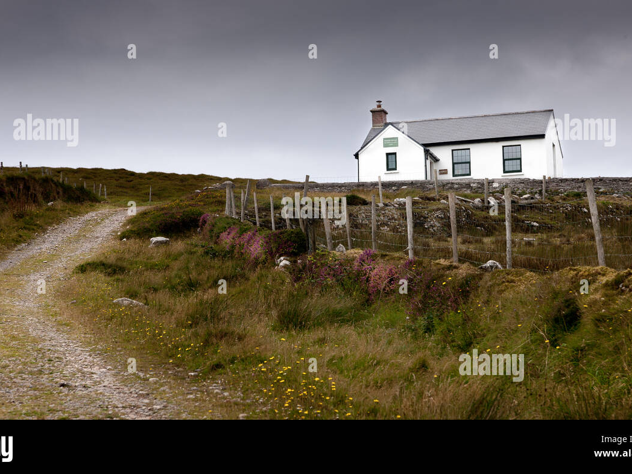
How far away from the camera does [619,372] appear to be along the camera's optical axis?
654 centimetres

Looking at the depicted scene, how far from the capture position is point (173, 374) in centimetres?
801

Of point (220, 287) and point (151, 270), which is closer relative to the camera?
point (220, 287)

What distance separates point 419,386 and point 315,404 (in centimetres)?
132

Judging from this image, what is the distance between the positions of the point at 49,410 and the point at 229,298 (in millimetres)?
6356

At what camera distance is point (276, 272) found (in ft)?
46.9

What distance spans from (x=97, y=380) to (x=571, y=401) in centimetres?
616

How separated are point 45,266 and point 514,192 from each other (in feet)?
93.0

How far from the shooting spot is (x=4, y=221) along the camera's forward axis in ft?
81.5

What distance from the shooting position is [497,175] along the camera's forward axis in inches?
1576

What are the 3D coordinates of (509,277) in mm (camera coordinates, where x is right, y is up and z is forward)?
(3549, -734, 9782)

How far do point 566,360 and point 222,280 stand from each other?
881 centimetres

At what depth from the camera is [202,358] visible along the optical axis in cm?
856

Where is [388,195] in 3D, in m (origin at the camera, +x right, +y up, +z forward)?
(4.96, 2.82, 36.46)

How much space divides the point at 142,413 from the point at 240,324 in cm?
400

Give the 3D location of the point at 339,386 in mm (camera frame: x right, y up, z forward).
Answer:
(300, -1885, 6712)

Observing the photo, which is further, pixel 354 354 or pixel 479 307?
pixel 479 307

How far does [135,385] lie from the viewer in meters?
7.43

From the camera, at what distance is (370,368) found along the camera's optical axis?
7523 mm

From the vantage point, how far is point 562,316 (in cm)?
799
